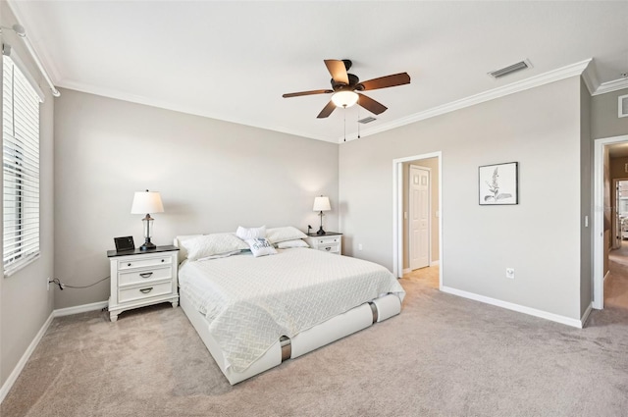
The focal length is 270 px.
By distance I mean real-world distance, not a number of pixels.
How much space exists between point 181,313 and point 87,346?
0.87 m

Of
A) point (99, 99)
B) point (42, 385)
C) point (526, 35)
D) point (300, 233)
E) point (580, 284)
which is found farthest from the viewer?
point (300, 233)

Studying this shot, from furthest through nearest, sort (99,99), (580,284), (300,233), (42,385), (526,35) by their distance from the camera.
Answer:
(300,233) → (99,99) → (580,284) → (526,35) → (42,385)

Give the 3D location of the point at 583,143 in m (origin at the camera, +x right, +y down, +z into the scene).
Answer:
(2.80, -0.67, 2.81)

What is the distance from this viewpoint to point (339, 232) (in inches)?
218

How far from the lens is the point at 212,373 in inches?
79.6

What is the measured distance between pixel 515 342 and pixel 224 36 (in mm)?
3680

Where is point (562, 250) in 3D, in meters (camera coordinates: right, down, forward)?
(2.61, 0.44, 2.84)

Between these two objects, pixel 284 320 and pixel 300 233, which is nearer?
pixel 284 320

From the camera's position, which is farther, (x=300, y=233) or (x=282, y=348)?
(x=300, y=233)

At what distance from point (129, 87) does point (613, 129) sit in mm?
5535

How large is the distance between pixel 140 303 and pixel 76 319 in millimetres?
663

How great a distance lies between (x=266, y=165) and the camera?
4.56 meters

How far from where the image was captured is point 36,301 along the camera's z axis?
2.44m

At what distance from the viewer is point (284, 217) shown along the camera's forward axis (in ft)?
15.6

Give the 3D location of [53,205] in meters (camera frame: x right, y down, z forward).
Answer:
(-2.85, -0.03, 2.96)

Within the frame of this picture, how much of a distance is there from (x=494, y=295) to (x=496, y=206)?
1.11 meters

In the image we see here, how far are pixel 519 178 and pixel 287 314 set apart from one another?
300cm

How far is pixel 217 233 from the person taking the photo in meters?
4.02

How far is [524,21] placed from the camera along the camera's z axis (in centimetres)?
204

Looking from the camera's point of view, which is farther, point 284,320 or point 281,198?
point 281,198

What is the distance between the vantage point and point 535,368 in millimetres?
2064

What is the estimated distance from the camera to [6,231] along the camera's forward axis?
189 centimetres
